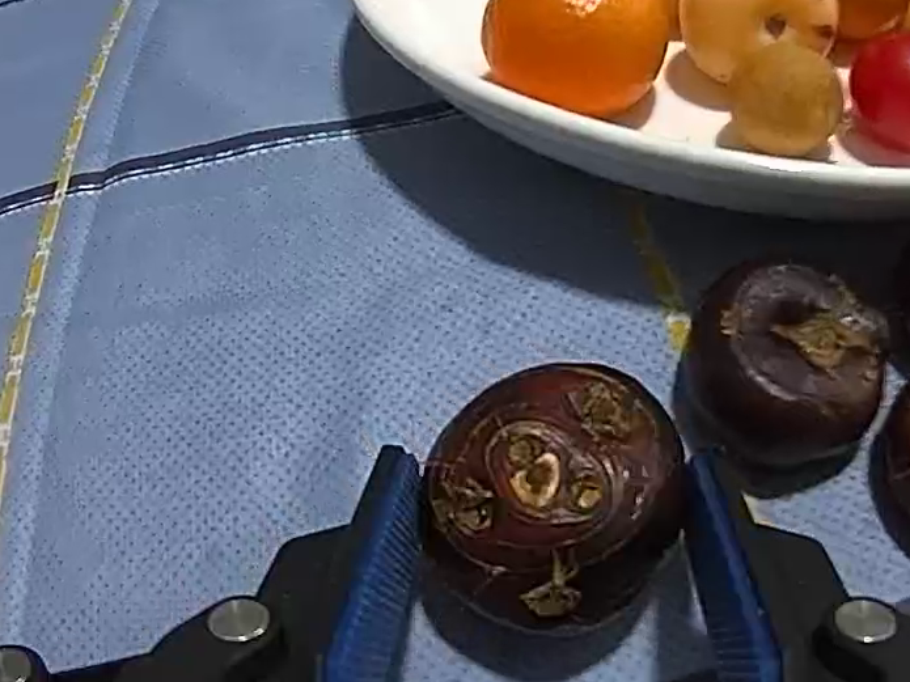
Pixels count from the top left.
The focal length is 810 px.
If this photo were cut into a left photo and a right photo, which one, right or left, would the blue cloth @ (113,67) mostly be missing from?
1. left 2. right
2.
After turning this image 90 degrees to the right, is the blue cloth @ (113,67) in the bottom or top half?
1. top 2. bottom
1.
